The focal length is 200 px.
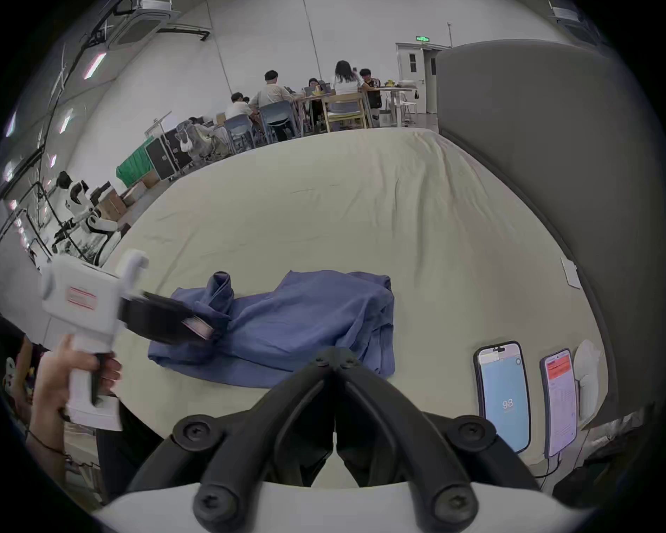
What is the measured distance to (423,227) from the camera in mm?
375

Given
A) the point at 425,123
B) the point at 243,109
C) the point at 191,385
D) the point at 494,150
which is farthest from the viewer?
the point at 425,123

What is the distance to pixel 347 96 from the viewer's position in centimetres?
194.7

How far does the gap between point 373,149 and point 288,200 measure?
446 millimetres

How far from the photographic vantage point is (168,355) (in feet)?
0.77

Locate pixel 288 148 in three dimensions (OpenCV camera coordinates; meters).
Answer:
(-0.247, -0.648, 0.960)

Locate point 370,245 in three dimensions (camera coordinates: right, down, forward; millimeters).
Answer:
(70, -39, 366)

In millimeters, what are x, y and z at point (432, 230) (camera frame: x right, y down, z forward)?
(198, -73, 366)

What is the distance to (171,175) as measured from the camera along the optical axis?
12.070ft

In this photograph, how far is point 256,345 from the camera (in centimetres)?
23.3

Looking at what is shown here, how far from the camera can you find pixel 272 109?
2.19 metres

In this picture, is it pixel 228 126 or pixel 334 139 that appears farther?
pixel 228 126

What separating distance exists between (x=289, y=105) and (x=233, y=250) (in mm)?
2903

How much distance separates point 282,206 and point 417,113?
6161mm

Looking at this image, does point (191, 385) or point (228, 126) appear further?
point (228, 126)

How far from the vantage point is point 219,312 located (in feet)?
0.87

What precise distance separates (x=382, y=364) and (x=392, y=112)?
3.91 metres

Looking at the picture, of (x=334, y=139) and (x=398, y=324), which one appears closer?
(x=398, y=324)

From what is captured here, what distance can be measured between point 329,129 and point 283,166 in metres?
2.24

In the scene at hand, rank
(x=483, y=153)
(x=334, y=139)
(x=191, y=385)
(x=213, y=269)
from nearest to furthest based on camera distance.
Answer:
(x=191, y=385)
(x=213, y=269)
(x=483, y=153)
(x=334, y=139)

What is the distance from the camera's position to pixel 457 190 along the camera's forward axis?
451 mm

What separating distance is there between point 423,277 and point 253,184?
66.1 cm

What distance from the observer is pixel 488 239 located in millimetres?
326
